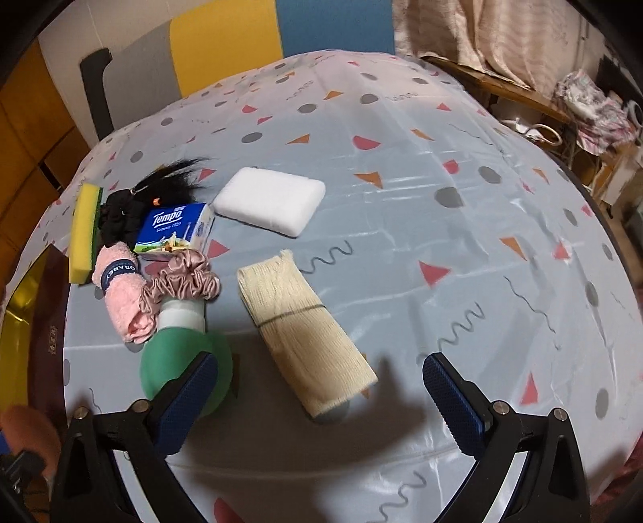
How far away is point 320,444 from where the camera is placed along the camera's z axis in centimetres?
12.7

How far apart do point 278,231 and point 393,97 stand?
0.979 feet

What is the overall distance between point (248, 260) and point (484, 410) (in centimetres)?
18.8

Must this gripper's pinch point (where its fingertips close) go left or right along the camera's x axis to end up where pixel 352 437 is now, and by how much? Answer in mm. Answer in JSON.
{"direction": "right", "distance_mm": 18}

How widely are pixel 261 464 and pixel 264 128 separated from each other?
1.275 ft

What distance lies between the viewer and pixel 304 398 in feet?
0.420

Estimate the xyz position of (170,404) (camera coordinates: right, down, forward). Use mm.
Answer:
(-51, 42, 65)

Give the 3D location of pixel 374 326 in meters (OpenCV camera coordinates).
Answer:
(0.037, 0.030, 0.162)

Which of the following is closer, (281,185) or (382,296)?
(382,296)

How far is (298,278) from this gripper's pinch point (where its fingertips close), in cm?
5.3

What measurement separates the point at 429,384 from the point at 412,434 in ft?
0.174

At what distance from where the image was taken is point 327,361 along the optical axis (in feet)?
0.430

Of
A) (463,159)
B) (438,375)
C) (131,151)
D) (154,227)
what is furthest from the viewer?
(131,151)

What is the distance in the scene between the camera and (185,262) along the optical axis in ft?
0.529

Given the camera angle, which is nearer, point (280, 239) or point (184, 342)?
point (184, 342)

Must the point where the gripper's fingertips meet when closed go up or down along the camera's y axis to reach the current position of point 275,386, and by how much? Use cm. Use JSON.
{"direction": "down", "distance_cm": 3.2}

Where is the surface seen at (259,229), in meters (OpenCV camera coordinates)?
(-0.054, -0.045, 0.213)

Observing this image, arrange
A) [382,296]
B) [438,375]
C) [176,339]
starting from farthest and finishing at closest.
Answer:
[382,296] → [176,339] → [438,375]

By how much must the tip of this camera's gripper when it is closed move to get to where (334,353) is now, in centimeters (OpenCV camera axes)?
(0.7, 0.4, 0.5)

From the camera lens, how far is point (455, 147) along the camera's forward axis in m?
0.248

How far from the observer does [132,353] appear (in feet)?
0.532

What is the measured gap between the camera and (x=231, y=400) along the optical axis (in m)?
0.145

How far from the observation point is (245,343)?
164mm

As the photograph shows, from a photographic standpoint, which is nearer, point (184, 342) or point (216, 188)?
point (184, 342)

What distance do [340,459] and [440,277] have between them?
146 millimetres

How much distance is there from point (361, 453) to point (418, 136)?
0.327m

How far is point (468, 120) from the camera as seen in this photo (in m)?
0.277
